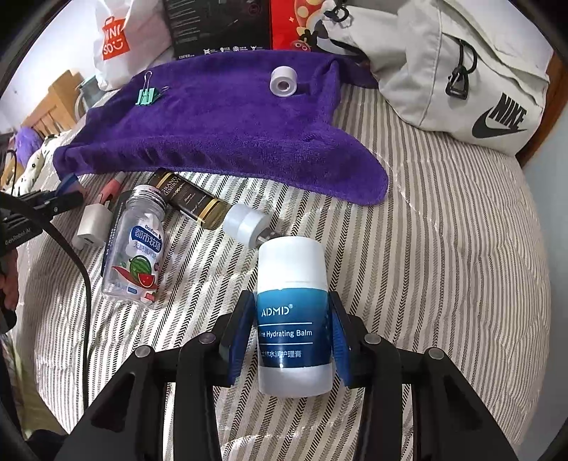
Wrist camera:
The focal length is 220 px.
Prompt: Of the spot at pixel (117, 261) and the spot at pixel (304, 184), which one is farther from the camera?
Response: The spot at pixel (304, 184)

Prompt: distance from camera to the spot at pixel (432, 326)?
Response: 11.5 centimetres

Prompt: Estimate how far from the lens the spot at pixel (256, 245) is.
Response: 13.1 centimetres

Prompt: Give me the range from the camera to the spot at pixel (272, 225).
Response: 14.6 centimetres

Prompt: How far back from the lens is the spot at pixel (453, 329)?
Response: 11.2 centimetres

Prompt: Based on this photo, what's the distance between the spot at pixel (304, 184) and the spot at pixel (163, 77)?
Response: 32.5 centimetres

